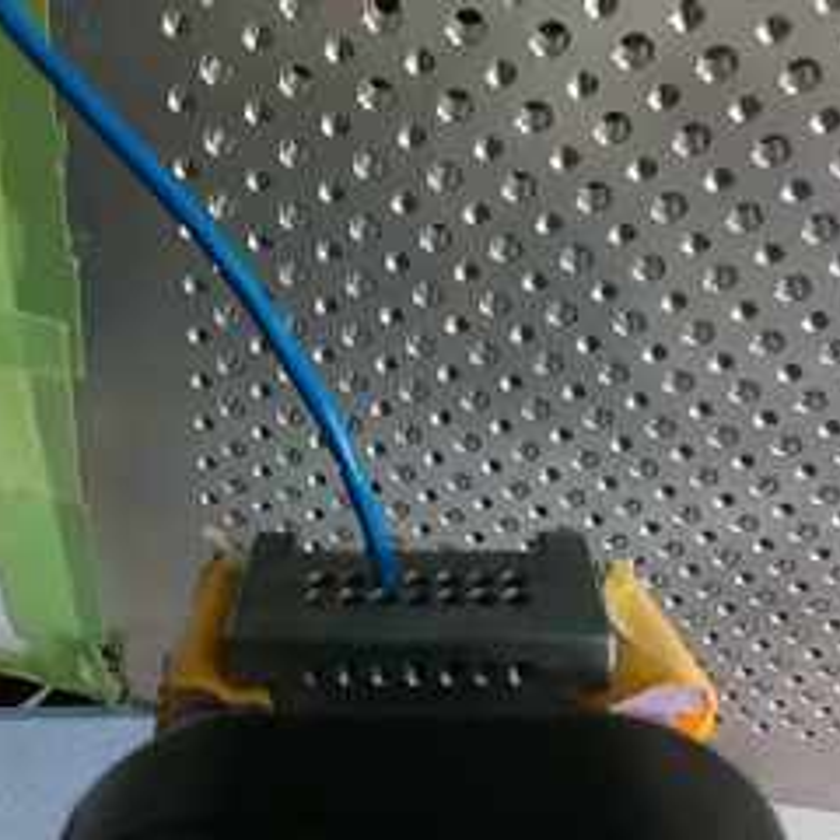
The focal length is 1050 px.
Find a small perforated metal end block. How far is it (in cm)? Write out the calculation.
Location: (484, 635)
Edges: (232, 619), (603, 619)
Span in the image = 603 - 232 = 371 px
Actual span: about 3.9 cm
Depth = focal length * actual span / span in the image = 1050 * 3.9 / 371 = 11.0 cm
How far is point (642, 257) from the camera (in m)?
0.294
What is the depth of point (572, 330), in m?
0.313
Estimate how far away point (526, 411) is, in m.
0.341
